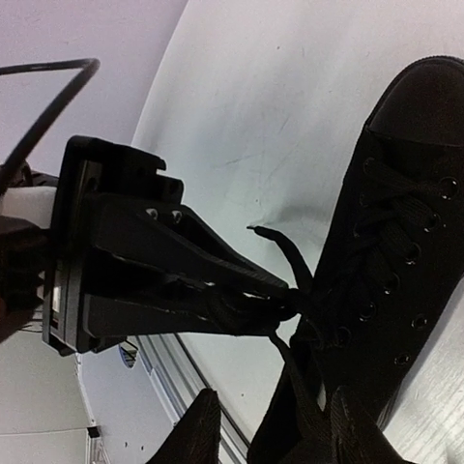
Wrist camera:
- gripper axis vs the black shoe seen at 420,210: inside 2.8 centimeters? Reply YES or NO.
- NO
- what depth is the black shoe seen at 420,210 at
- Close to 13.5 centimeters.
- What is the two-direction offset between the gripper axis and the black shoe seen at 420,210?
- You'd move 6.0 centimeters to the right and 3.6 centimeters up.
